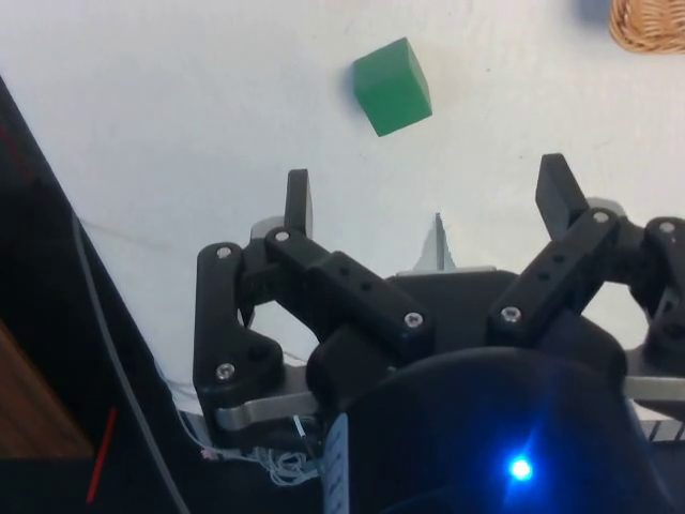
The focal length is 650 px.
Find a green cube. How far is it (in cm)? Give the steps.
Pixel: (393, 86)
Opposite edges: (374, 52), (408, 125)
Size in the image = √((408 − 374)² + (125 − 52)²) = 81 px
Actual size ≈ 6.8 cm
Depth = focal length × actual size / size in the image = 650 × 6.8 / 81 = 54.6 cm
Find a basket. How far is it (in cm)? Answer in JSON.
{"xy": [649, 30], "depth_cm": 47.7}
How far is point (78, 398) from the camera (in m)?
1.229
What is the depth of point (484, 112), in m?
0.594
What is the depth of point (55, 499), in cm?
113.2
